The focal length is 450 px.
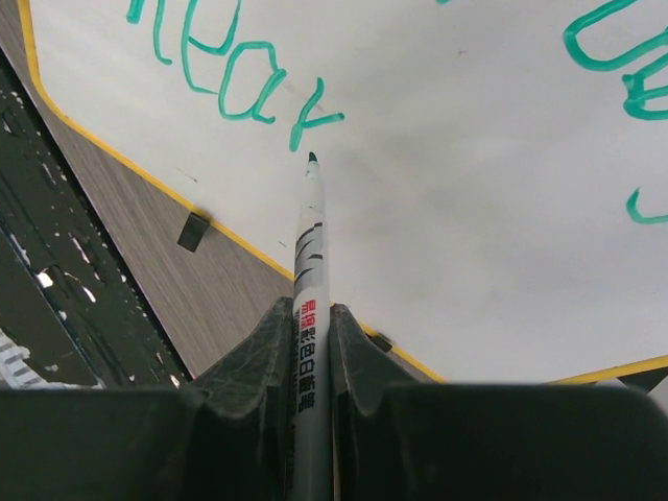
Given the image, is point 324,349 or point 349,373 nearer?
point 349,373

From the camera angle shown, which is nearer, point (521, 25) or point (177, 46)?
point (521, 25)

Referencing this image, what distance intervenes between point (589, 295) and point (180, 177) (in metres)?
0.236

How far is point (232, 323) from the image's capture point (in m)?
0.337

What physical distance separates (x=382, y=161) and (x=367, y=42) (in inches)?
1.97

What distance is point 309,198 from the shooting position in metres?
0.149

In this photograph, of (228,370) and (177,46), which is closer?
(228,370)

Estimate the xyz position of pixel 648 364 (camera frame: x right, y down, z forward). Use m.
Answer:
(0.138, 0.050, 0.200)

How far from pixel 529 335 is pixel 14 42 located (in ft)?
1.184

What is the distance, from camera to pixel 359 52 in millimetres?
163

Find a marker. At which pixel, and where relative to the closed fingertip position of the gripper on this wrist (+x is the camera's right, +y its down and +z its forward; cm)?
(310,240), offset (0.0, -2.3, -1.2)

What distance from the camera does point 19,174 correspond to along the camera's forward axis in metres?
0.307

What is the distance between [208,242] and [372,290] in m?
0.129

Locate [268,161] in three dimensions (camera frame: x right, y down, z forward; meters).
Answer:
(-0.034, -0.046, 0.231)

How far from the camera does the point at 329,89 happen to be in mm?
180

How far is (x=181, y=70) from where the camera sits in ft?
0.703

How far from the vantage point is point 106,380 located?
343 mm

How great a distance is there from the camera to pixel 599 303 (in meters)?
0.189
